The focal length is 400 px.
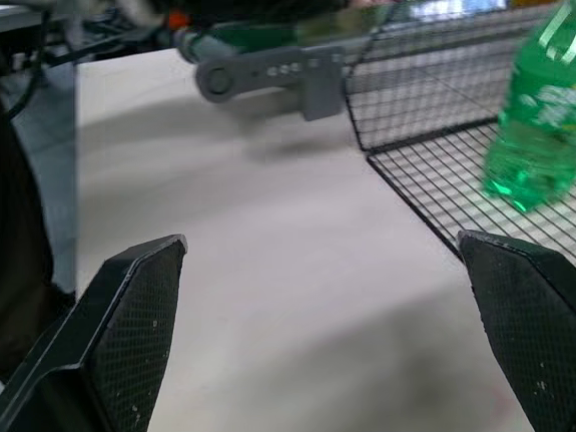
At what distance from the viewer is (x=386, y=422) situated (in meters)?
0.175

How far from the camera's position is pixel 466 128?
37.4cm

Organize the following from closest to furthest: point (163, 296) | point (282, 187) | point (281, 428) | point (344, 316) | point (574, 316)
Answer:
point (574, 316), point (163, 296), point (281, 428), point (344, 316), point (282, 187)

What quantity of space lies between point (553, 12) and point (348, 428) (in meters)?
0.259

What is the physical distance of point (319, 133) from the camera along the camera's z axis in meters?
0.382

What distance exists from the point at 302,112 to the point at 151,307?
332 mm

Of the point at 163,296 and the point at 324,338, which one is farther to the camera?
the point at 324,338

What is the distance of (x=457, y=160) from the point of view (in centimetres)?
33.9

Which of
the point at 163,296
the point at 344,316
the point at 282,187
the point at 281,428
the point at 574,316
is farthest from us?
the point at 282,187

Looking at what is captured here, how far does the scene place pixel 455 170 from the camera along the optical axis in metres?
0.328

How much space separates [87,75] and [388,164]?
45.8 centimetres

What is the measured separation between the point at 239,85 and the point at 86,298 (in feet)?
1.011

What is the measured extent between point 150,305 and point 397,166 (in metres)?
0.289

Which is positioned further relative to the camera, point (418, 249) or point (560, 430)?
point (418, 249)

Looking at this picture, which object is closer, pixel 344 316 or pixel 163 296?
pixel 163 296

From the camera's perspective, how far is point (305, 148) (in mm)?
364

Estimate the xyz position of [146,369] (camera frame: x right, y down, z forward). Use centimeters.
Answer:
(-2.7, 2.9, 7.4)

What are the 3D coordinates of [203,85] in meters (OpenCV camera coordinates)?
(-0.071, -0.110, 0.334)

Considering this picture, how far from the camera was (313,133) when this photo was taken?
0.383 metres

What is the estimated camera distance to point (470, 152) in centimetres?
34.8

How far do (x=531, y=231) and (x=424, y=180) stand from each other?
86mm

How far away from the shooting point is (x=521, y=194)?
0.279 m

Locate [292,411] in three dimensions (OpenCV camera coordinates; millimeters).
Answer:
(2, 92, 182)
